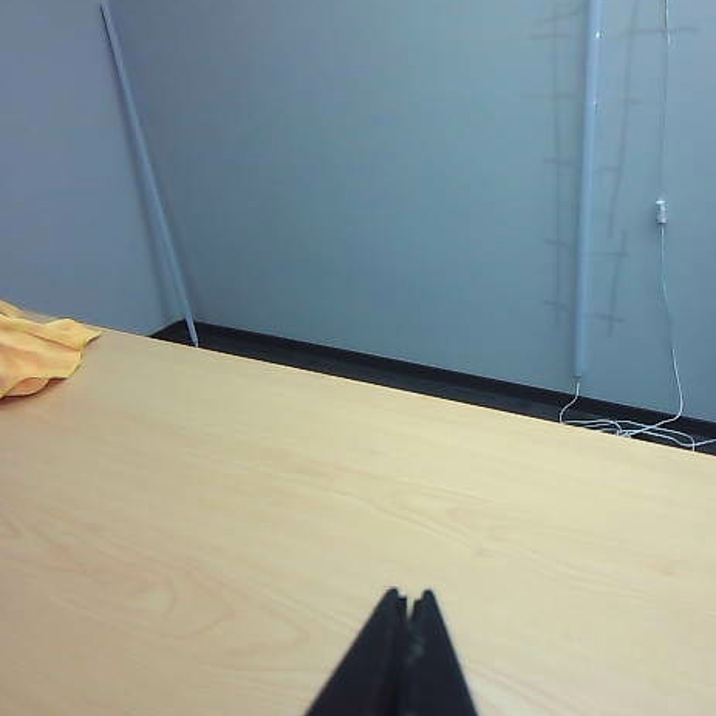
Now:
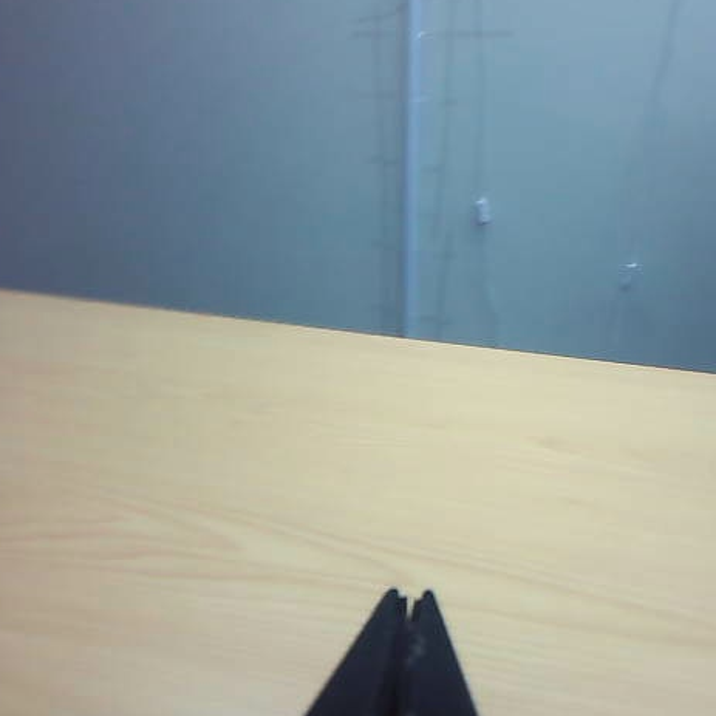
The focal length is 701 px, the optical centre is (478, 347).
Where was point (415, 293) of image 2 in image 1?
[587, 291]
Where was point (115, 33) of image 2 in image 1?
[306, 47]
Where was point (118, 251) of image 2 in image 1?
[311, 249]
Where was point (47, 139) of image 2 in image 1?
[248, 148]
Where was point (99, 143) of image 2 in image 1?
[294, 151]
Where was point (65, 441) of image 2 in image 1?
[343, 572]
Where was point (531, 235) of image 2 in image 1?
[713, 236]
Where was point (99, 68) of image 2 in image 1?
[292, 82]
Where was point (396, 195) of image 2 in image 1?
[571, 196]
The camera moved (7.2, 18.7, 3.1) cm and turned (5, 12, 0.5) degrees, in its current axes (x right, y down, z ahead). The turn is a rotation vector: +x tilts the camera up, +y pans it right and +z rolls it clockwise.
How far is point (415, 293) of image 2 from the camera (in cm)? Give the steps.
Match in image 1: (587, 291)
Lens distortion: small
With the camera's turn undone = (587, 291) rotated by (-5, -12, -0.5) degrees = (439, 352)
Disparity in y = 352 - 293 = 59 px
Pixels from centre = 352 - 347 = 5 px
Depth = (focal length * move down - pixels from centre * move ahead) / disparity = (701 * 18.7 - 5 * 3.1) / 59 = (13108.7 - 15.5) / 59 = 13093.2 / 59 = 221.9 cm
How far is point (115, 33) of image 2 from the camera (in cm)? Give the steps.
Match in image 1: (306, 47)
Lens distortion: small
With the camera's turn undone = (306, 47) rotated by (-5, -12, -0.5) degrees = (146, 99)
Disparity in y = 99 - 33 = 66 px
Pixels from centre = 99 - 347 = -248 px
Depth = (focal length * move down - pixels from centre * move ahead) / disparity = (701 * 18.7 - (-248) * 3.1) / 66 = (13108.7 - (-768.8)) / 66 = 13877.5 / 66 = 210.3 cm
